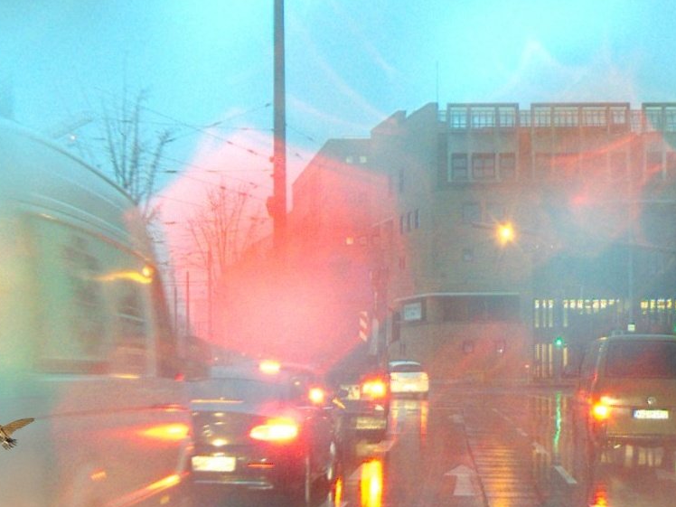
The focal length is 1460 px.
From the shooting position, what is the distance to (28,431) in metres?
6.23

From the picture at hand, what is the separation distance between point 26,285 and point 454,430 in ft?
77.3

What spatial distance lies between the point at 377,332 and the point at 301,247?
223 centimetres

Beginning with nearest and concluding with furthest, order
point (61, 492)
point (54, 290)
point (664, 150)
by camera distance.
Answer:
point (61, 492) < point (54, 290) < point (664, 150)

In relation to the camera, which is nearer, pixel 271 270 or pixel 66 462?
pixel 66 462

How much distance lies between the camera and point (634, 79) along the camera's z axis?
55529 mm

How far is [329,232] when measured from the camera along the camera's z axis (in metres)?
29.7

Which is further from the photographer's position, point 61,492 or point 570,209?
point 570,209

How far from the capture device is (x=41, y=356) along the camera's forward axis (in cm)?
638

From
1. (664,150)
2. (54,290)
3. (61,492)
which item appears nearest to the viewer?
(61,492)

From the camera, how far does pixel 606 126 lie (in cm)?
5574

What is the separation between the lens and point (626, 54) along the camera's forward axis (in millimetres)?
55401

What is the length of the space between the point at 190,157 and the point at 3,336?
32.1 meters

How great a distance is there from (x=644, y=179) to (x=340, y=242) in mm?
28531

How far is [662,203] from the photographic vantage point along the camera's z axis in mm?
55422

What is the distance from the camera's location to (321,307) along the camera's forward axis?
29589 mm

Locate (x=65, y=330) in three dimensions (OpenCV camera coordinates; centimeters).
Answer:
(-124, 34, 693)

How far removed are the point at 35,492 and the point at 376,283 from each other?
84.9 ft

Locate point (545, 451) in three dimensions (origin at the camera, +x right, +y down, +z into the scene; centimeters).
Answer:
(305, 278, 2124)

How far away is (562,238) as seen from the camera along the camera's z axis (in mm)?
56159

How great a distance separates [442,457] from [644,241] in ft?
94.1

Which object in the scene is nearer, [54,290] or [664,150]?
[54,290]

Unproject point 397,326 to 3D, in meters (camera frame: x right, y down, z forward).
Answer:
(1.20, 1.41, 29.56)
